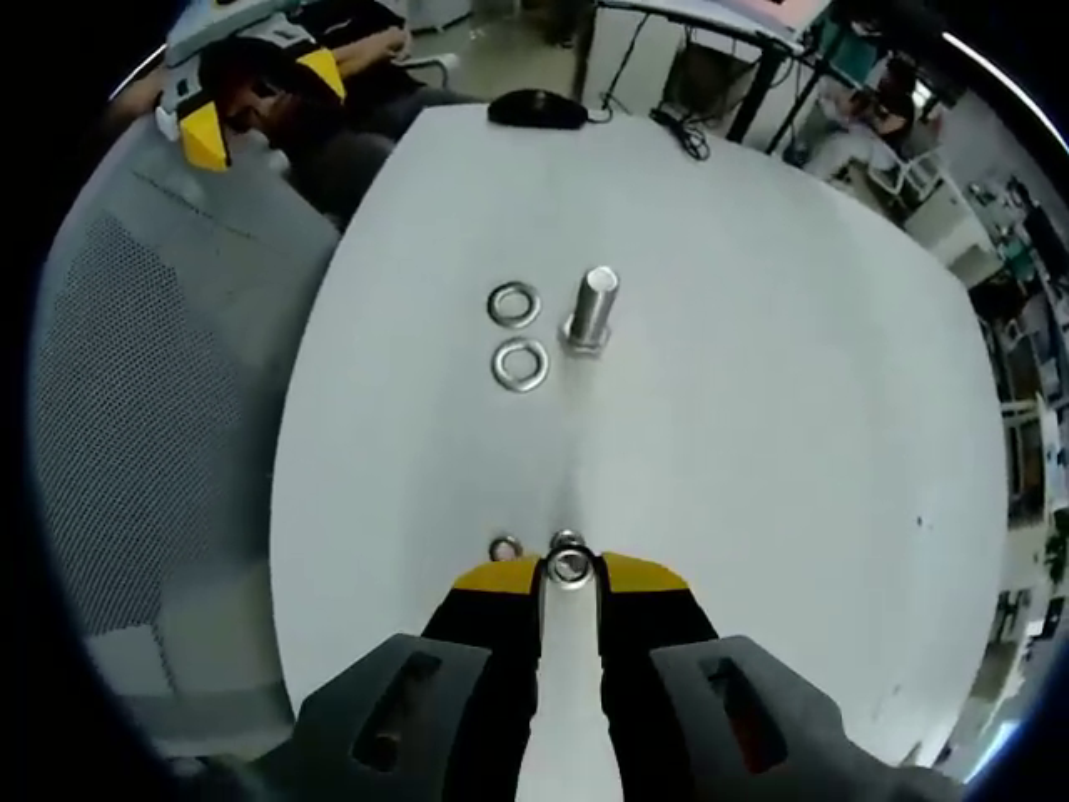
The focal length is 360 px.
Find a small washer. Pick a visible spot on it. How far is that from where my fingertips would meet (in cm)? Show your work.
Where the fingertips would meet: at (589, 544), depth ≈ 12.8 cm
Small washer: at (513, 288), depth ≈ 23.9 cm
Ahead = object depth - fingertip depth = 23.9 - 12.8 = 11.1 cm
Right of the fingertips ≈ -4.4 cm
Down from the fingertips ≈ -13.3 cm
Total distance = √(ahead² + right² + down²) = √(11.1² + (-4.4)² + (-13.3)²) = 17.9 cm
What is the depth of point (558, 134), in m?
0.308
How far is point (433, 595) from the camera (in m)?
0.178
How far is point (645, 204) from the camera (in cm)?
28.0
